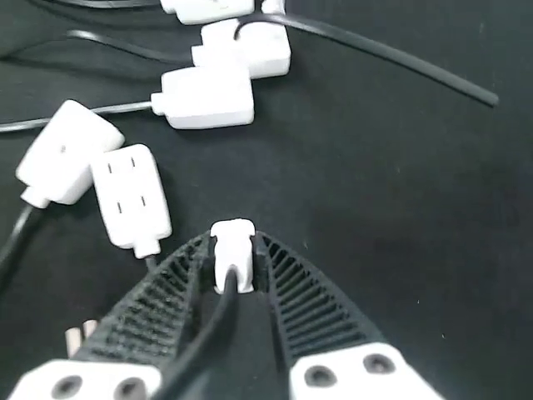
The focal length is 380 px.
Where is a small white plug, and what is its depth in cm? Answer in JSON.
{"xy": [134, 208], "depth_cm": 18.7}
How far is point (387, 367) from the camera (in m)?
0.079
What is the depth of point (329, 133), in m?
0.219
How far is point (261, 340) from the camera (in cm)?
18.7
